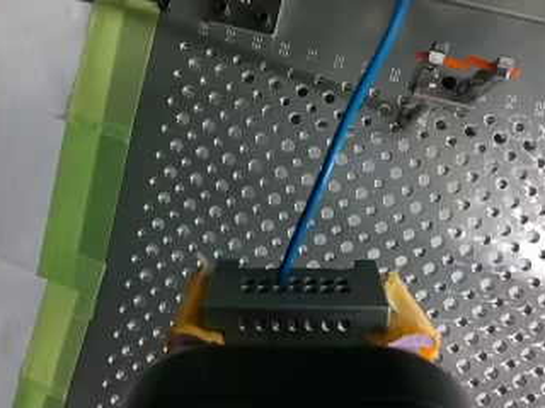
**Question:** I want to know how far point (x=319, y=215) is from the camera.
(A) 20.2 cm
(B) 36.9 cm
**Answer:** B

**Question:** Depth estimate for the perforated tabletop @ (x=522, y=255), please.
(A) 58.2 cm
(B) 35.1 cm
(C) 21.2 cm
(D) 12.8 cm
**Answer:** B

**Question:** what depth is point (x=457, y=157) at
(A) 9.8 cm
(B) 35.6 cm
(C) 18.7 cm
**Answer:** B

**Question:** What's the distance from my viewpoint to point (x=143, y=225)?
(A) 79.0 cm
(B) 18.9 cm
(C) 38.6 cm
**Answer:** C

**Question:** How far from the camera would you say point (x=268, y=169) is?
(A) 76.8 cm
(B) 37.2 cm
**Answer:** B

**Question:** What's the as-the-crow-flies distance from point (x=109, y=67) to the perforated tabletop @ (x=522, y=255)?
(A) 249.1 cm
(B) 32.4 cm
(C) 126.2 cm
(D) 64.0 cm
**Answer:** B

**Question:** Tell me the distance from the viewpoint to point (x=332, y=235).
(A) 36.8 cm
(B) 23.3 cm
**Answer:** A

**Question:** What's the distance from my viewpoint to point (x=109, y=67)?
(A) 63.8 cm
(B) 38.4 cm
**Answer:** B

